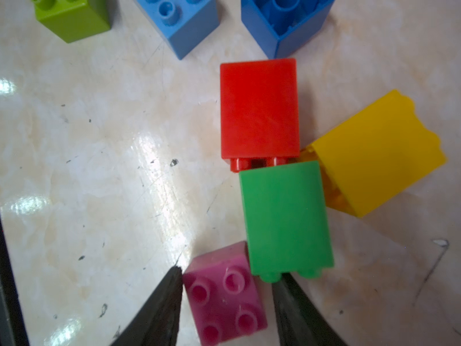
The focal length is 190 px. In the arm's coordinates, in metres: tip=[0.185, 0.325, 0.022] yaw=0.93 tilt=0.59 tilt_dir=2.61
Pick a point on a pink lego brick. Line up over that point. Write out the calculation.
Pink lego brick: at (219, 284)
Going straight down, the gripper lands at: (228, 277)
Offset right in the picture ≈ -0.003 m
Offset up in the picture ≈ -0.001 m
Picture right, in the arm's axes = (cos(yaw), sin(yaw)) = (cos(0.93), sin(0.93)) = (0.598, 0.802)
Picture up, in the arm's axes = (-sin(yaw), cos(yaw)) = (-0.802, 0.598)
Move = offset right × picture right + offset up × picture up = -0.003 × (0.598, 0.802) + (-0.001) × (-0.802, 0.598) = (-0.001, -0.003) m
Goal = tip + move = (0.185, 0.325) + (-0.001, -0.003) = (0.184, 0.322) m
Distance to move = √((-0.001)² + (-0.003)²) = 0.003 m
Lined up before the move (within 0.02 m)? 0.003 < 0.02, so yes
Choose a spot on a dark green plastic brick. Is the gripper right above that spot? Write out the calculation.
Dark green plastic brick: at (283, 195)
Going straight down, the gripper lands at: (228, 277)
Offset right in the picture ≈ 0.023 m
Offset up in the picture ≈ 0.037 m
Picture right, in the arm's axes = (cos(yaw), sin(yaw)) = (cos(0.93), sin(0.93)) = (0.598, 0.802)
Picture up, in the arm's axes = (-sin(yaw), cos(yaw)) = (-0.802, 0.598)
Move = offset right × picture right + offset up × picture up = 0.023 × (0.598, 0.802) + 0.037 × (-0.802, 0.598) = (-0.016, 0.041) m
Goal = tip + move = (0.185, 0.325) + (-0.016, 0.041) = (0.169, 0.366) m
Distance to move = √((-0.016)² + 0.041²) = 0.044 m
Lined up (within 0.02 m)? 0.044 ≥ 0.02, so no
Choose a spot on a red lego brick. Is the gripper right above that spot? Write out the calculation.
Red lego brick: at (260, 114)
Going straight down, the gripper lands at: (228, 277)
Offset right in the picture ≈ 0.014 m
Offset up in the picture ≈ 0.068 m
Picture right, in the arm's axes = (cos(yaw), sin(yaw)) = (cos(0.93), sin(0.93)) = (0.598, 0.802)
Picture up, in the arm's axes = (-sin(yaw), cos(yaw)) = (-0.802, 0.598)
Move = offset right × picture right + offset up × picture up = 0.014 × (0.598, 0.802) + 0.068 × (-0.802, 0.598) = (-0.046, 0.052) m
Goal = tip + move = (0.185, 0.325) + (-0.046, 0.052) = (0.139, 0.377) m
Distance to move = √((-0.046)² + 0.052²) = 0.069 m
Lined up (within 0.02 m)? 0.069 ≥ 0.02, so no
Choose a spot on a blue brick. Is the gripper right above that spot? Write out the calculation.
Blue brick: at (185, 20)
Going straight down, the gripper lands at: (228, 277)
Offset right in the picture ≈ -0.021 m
Offset up in the picture ≈ 0.119 m
Picture right, in the arm's axes = (cos(yaw), sin(yaw)) = (cos(0.93), sin(0.93)) = (0.598, 0.802)
Picture up, in the arm's axes = (-sin(yaw), cos(yaw)) = (-0.802, 0.598)
Move = offset right × picture right + offset up × picture up = -0.021 × (0.598, 0.802) + 0.119 × (-0.802, 0.598) = (-0.108, 0.054) m
Goal = tip + move = (0.185, 0.325) + (-0.108, 0.054) = (0.077, 0.379) m
Distance to move = √((-0.108)² + 0.054²) = 0.121 m
Lined up (within 0.02 m)? 0.121 ≥ 0.02, so no
